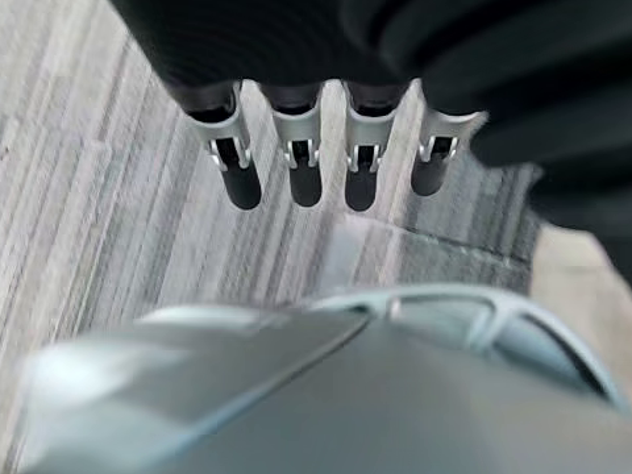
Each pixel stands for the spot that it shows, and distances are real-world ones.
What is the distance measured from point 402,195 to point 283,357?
1.276 feet

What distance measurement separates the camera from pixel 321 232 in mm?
483

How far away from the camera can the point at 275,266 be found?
474 millimetres

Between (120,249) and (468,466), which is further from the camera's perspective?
(120,249)

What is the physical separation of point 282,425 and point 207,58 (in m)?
0.09

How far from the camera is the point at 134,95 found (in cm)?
47.6

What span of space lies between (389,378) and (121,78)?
49.2 cm

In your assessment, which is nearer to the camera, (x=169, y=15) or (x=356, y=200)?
(x=169, y=15)

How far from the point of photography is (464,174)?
0.50m

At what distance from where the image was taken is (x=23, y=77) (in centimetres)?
46.1

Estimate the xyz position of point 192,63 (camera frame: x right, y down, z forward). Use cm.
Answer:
(-2.4, -3.4, 8.0)

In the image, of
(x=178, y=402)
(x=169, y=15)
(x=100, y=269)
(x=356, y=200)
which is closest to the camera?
(x=169, y=15)

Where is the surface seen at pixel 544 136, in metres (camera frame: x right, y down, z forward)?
(0.039, -0.017, 0.070)

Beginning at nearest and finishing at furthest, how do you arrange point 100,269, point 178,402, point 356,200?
point 178,402
point 356,200
point 100,269

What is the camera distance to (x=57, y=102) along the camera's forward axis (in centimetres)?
46.3

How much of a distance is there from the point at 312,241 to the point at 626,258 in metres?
0.41

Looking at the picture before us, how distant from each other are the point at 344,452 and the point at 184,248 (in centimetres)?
41.3

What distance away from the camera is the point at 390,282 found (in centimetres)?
48.7

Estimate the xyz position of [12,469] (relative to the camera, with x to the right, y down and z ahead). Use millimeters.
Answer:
(-336, 257, 425)

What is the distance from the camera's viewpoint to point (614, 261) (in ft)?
0.28

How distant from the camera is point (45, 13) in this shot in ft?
1.55

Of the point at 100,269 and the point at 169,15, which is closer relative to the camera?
the point at 169,15

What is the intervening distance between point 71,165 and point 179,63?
0.46 meters
